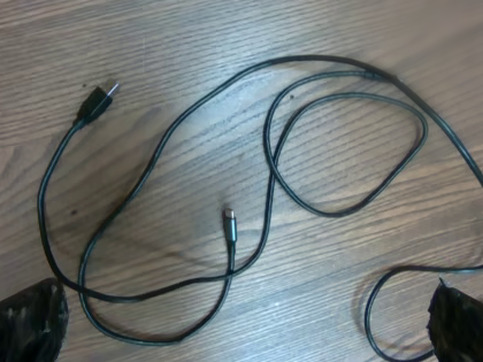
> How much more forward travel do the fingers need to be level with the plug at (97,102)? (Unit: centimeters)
21.9cm
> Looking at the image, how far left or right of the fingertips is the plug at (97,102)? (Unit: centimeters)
12.5cm left
